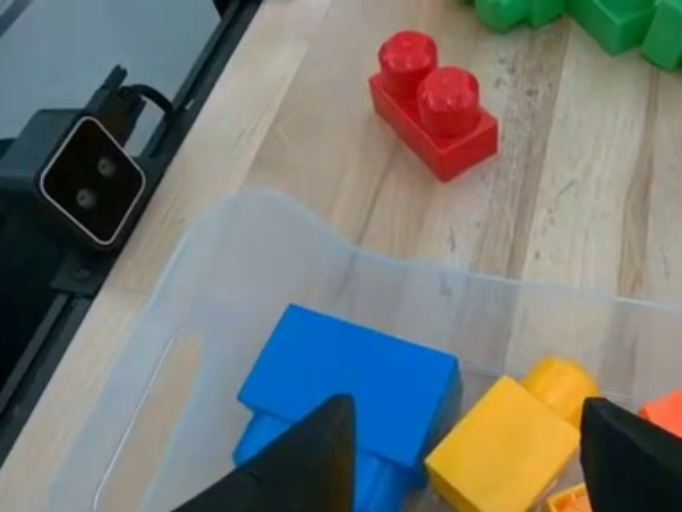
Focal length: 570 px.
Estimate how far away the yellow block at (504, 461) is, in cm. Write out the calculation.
True size ≈ 3.1 cm
Edges: (458, 423), (543, 492)
Size in pixels = √((543 − 458)² + (492 − 423)²) = 109 px
Depth = focal length × true size ÷ size in pixels = 570 × 3.1 ÷ 109 = 16.2 cm
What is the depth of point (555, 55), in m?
0.29
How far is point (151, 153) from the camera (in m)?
0.29
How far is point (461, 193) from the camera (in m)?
0.26
